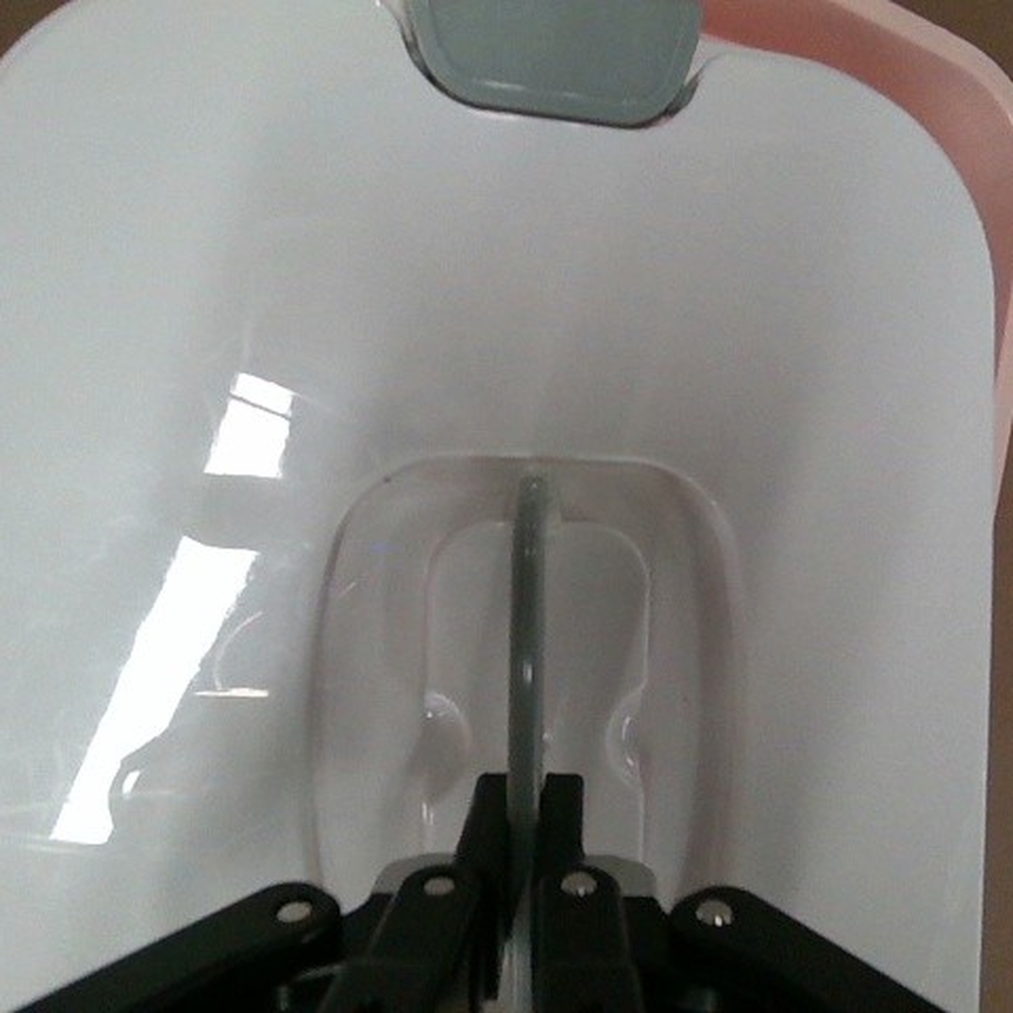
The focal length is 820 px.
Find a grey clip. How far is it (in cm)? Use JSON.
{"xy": [556, 43], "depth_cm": 17.1}
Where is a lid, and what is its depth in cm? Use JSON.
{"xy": [153, 317], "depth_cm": 16.8}
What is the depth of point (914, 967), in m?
0.21
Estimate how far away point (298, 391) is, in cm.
18.3
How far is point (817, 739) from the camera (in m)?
0.21
